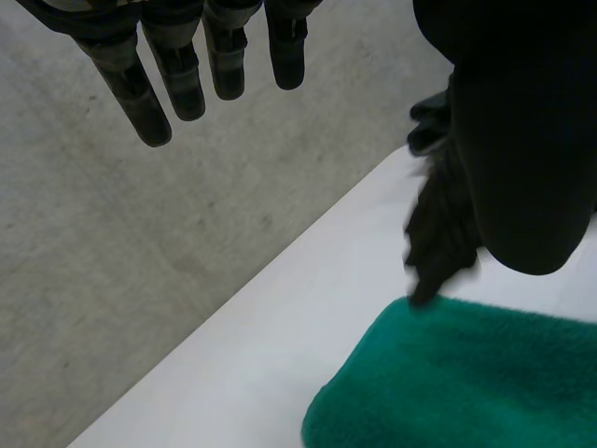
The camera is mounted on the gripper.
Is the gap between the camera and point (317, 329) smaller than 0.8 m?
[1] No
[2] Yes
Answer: [2]
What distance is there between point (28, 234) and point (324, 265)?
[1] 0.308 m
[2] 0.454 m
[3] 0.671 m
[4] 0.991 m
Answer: [2]
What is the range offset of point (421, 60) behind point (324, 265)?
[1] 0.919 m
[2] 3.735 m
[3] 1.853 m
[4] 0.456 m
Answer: [4]
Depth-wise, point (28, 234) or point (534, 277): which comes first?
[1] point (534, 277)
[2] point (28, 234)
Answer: [1]
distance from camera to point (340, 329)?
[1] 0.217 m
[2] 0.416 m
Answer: [2]
